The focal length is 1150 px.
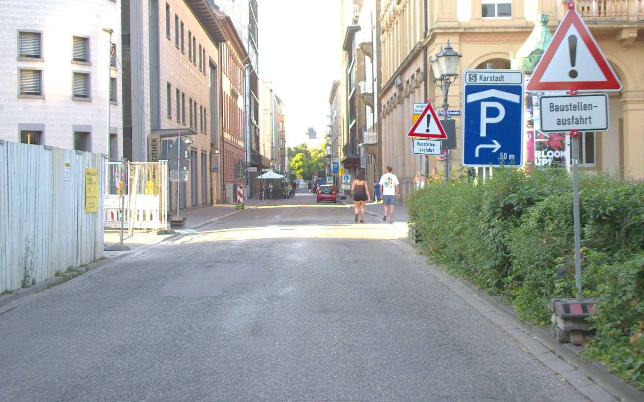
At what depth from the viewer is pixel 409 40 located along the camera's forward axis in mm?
64020

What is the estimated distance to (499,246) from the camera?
13.9 meters

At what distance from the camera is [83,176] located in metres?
19.3

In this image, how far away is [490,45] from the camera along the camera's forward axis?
4478 centimetres

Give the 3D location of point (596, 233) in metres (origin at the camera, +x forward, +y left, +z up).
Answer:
(11.16, -2.69, -0.35)

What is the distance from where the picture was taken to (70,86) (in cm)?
3795

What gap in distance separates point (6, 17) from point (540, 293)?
28622 millimetres

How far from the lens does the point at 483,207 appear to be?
1466 cm

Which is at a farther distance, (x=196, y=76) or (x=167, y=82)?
(x=196, y=76)

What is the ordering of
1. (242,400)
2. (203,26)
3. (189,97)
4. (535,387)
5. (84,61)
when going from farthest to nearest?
(203,26), (189,97), (84,61), (535,387), (242,400)

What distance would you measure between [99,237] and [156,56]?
2544cm

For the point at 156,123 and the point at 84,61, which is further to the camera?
the point at 156,123

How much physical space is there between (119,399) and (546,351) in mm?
4010

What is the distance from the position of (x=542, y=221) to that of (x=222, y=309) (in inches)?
164

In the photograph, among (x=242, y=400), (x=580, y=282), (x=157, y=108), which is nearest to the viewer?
(x=242, y=400)

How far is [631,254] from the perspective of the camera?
10.7m

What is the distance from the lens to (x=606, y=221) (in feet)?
35.7

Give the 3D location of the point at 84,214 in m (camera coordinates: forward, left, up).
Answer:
(19.51, 3.99, -0.29)

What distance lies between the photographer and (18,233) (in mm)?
15187

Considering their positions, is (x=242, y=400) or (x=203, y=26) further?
(x=203, y=26)

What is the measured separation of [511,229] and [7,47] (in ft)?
88.8

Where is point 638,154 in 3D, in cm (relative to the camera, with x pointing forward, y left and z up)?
(4502, -1248, 164)

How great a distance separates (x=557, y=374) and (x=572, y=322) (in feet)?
1.60
